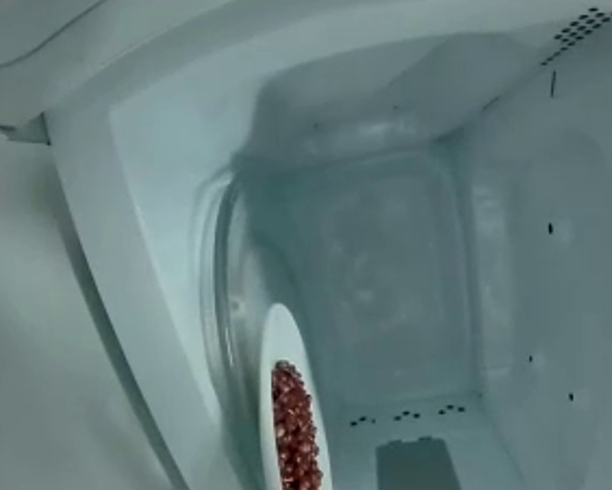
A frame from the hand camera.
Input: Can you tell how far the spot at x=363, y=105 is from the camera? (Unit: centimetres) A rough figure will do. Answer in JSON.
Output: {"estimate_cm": 25}
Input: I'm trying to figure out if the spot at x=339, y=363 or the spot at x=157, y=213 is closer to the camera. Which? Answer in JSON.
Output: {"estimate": "spot at x=157, y=213"}
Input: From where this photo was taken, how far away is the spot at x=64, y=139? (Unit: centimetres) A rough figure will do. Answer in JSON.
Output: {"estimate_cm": 11}
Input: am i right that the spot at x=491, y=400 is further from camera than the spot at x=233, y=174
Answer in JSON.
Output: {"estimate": true}
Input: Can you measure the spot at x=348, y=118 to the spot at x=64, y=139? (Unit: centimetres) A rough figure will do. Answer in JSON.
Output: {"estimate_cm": 21}
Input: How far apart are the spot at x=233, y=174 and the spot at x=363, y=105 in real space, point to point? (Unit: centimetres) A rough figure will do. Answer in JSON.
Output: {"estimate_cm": 12}
